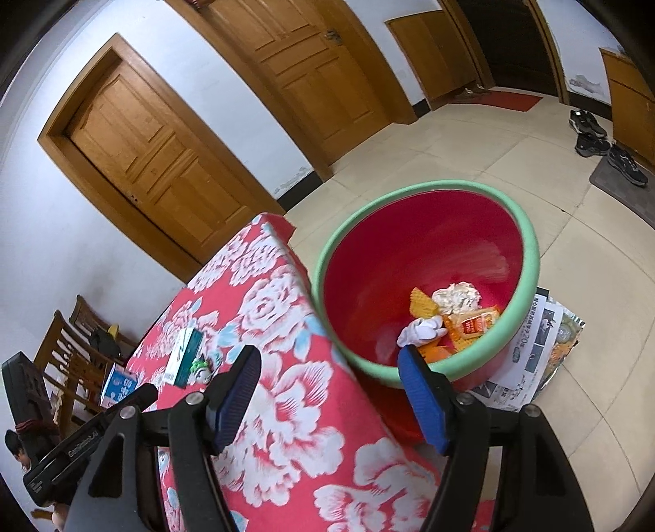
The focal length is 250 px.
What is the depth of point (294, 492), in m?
0.13
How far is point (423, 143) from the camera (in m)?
1.37
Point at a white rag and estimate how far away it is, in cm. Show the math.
Position in the image: (421, 331)
Endpoints: (414, 319), (425, 344)
Size in pixels = sqrt((425 - 414)^2 + (344 - 319)^2) = 27 px
Real size ≈ 4.5 cm
Depth = focal length * real size / size in pixels = 250 * 4.5 / 27 = 41.7 cm
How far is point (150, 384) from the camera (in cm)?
16.8
